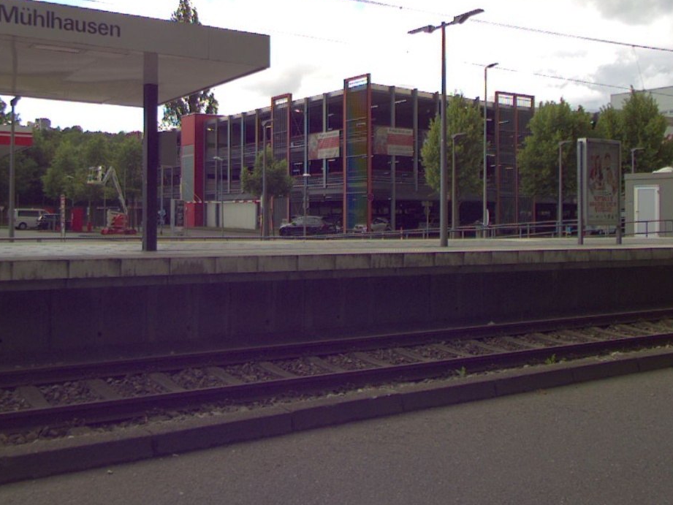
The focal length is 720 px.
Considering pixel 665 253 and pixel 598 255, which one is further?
pixel 665 253

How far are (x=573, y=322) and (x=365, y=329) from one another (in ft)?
12.9

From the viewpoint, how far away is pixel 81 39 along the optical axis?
7629 mm

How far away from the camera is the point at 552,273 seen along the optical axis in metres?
13.6

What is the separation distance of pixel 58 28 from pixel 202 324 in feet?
13.0

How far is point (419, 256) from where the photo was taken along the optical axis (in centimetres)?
1055

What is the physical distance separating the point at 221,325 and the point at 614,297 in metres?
8.61

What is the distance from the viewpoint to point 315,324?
10.2 m

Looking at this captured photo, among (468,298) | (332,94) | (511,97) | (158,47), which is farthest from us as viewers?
(511,97)

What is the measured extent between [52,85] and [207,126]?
64729 mm

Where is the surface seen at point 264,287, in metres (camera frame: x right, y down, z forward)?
(-1.00, 0.46, 9.77)

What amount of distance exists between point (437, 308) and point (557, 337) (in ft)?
6.59

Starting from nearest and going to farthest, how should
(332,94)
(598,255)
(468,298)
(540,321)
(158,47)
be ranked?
(158,47)
(540,321)
(468,298)
(598,255)
(332,94)

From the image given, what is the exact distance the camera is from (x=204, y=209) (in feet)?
242

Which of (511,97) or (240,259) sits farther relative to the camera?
(511,97)

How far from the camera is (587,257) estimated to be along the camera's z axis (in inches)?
520

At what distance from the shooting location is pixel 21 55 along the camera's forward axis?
27.7 ft

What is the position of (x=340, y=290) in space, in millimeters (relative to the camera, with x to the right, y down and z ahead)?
(24, 520, 10597)

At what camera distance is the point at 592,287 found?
47.2 ft

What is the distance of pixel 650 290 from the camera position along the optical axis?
15533 millimetres

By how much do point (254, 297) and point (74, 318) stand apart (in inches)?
98.5

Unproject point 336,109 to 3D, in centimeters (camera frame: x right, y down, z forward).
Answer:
(-9, -1283, 6720)

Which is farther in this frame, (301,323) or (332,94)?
(332,94)
